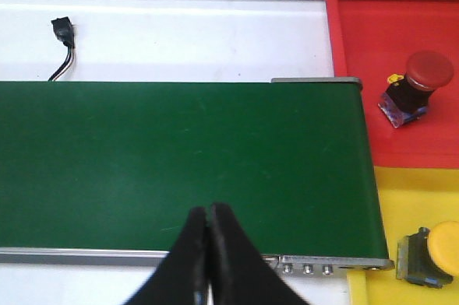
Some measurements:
If the gripper picked up the yellow button seen at x=444, y=235, would it bring it closer to the camera or farther from the camera to place it at the red tray seen at x=389, y=15? Farther
which way must the yellow button seen at x=444, y=235 travel sideways to end up centred in the photo? Left
Is the red button seen at x=430, y=69 located at a straight-line distance greater than 61 cm from the gripper's fingertips? No
In image coordinates, must the yellow button seen at x=444, y=235 move up or down to reach the red button seen at x=430, y=69? Up
Is the red tray seen at x=389, y=15 left or right of the fingertips from this viewpoint? Right
